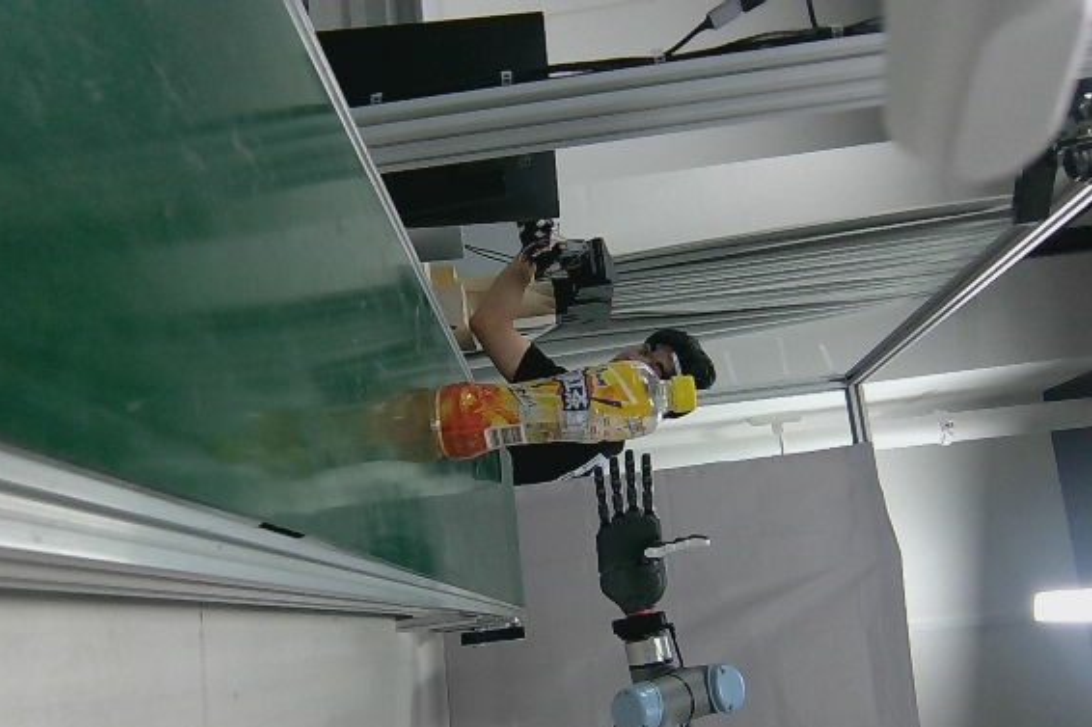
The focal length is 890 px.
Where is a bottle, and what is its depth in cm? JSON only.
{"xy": [618, 400], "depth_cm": 78.7}
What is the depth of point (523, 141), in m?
0.756
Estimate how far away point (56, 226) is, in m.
0.192
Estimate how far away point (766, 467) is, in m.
1.840
